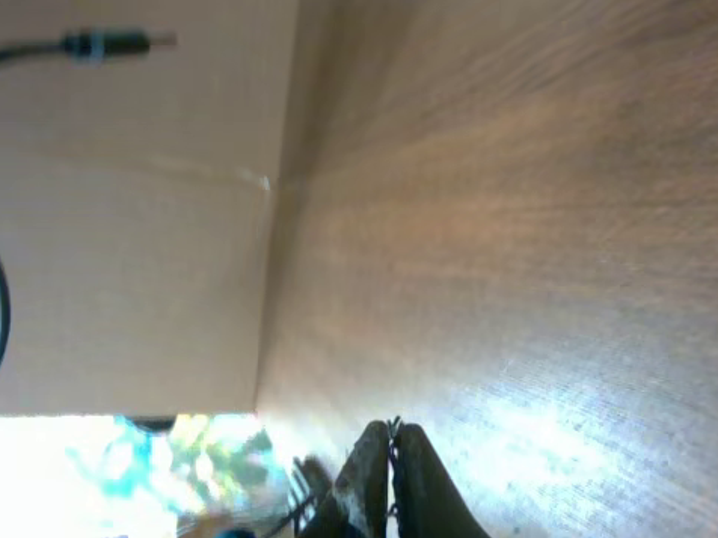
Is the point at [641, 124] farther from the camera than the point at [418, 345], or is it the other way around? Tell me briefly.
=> The point at [418, 345] is more distant.
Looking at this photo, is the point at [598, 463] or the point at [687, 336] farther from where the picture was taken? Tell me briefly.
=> I'd go with the point at [598, 463].
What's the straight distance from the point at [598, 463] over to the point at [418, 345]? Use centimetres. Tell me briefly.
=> Estimated: 16.0 centimeters.
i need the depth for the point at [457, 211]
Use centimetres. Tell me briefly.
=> That's 30.6 centimeters.
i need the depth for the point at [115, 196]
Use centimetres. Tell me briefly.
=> The depth is 77.3 centimeters.
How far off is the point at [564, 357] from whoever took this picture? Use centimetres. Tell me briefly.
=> It's roughly 21.1 centimeters from the lens.
